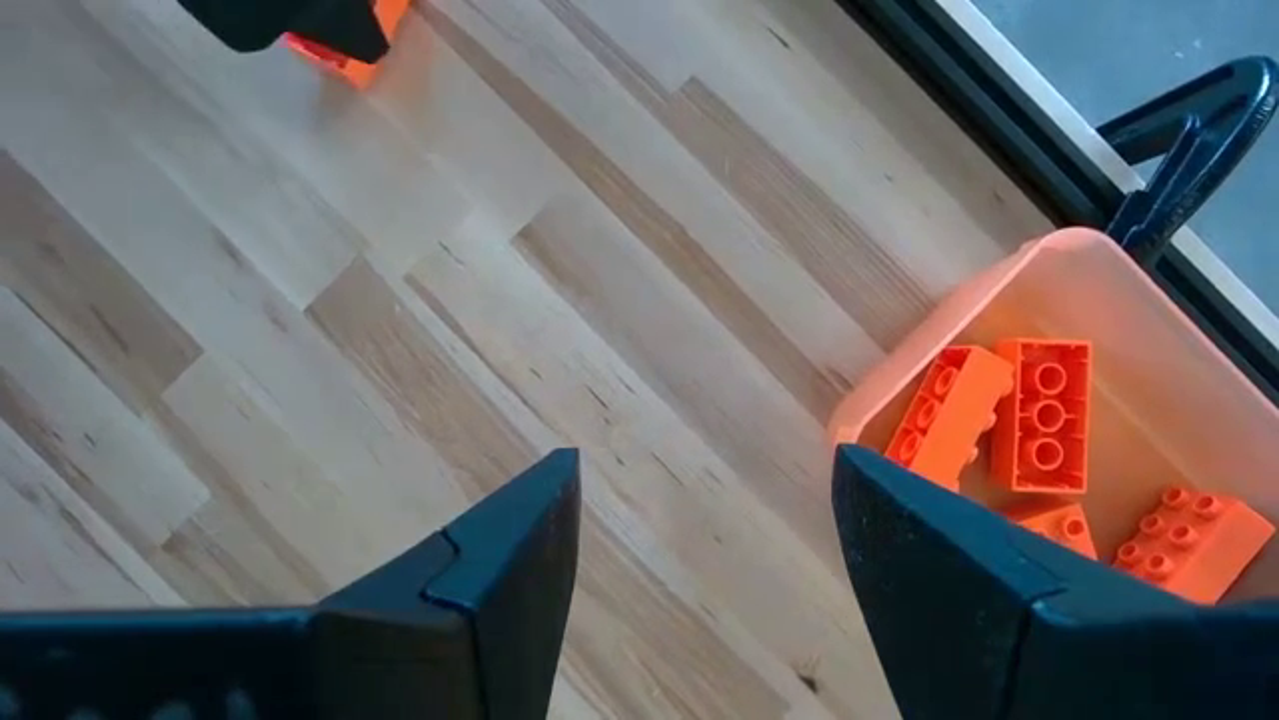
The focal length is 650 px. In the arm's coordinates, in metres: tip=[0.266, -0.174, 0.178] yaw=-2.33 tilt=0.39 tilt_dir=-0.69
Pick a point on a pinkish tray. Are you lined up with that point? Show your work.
Pinkish tray: pixel (1120, 301)
Spot straight below the gripper: (688, 414)
Gap right in the image: about 0.165 m
Gap up in the image: about 0.047 m
Image right, in the arm's axes = (cos(yaw), sin(yaw)) = (cos(-2.33), sin(-2.33)) = (-0.688, -0.725)
Image up, in the arm's axes = (-sin(yaw), cos(yaw)) = (0.725, -0.688)
Move = gap right * image right + gap up * image up = 0.165 * (-0.688, -0.725) + 0.047 * (0.725, -0.688) = (-0.079, -0.152) m
Goal = tip + move = (0.266, -0.174) + (-0.079, -0.152) = (0.187, -0.326) m
Length of the move = sqrt((-0.079)^2 + (-0.152)^2) = 0.171 m
Lined up (within 0.02 m)? 0.171 >= 0.02, so no
